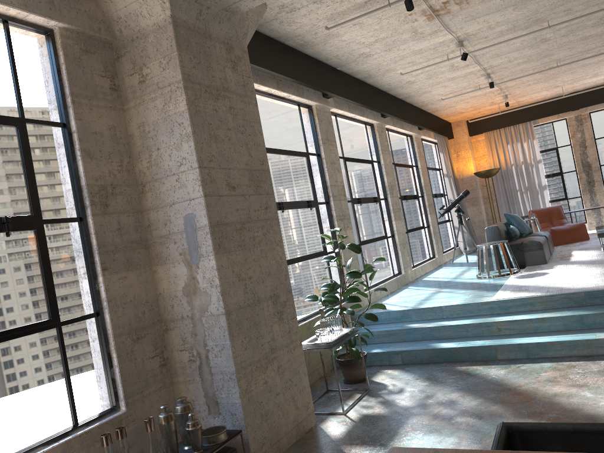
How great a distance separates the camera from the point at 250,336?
3.69 meters

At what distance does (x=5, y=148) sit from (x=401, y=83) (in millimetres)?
6598

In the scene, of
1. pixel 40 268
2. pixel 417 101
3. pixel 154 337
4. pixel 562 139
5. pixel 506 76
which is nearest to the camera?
pixel 40 268

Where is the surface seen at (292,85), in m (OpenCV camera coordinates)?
(-0.11, -1.64, 6.10)

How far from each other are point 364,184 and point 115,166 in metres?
4.86

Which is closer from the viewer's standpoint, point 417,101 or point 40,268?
point 40,268

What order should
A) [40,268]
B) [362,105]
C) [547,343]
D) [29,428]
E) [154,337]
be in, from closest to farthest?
1. [29,428]
2. [40,268]
3. [154,337]
4. [547,343]
5. [362,105]

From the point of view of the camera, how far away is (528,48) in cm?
774

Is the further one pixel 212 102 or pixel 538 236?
pixel 538 236

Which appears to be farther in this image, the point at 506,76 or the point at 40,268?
the point at 506,76

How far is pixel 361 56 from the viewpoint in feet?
22.0

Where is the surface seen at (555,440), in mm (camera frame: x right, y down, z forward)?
(844, 712, 1738)

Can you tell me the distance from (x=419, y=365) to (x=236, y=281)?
2.58m

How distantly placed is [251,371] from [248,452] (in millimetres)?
523

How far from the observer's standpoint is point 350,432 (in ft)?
12.9

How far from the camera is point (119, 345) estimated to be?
11.2ft

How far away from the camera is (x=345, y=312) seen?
5.09 meters

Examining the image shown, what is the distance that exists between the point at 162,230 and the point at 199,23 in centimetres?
152

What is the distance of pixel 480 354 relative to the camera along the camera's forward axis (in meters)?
5.12

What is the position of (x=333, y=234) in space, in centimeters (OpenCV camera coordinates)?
(40, 10, 666)

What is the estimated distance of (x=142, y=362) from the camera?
3.55 metres

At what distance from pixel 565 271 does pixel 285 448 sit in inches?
184

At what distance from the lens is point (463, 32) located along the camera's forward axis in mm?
6511
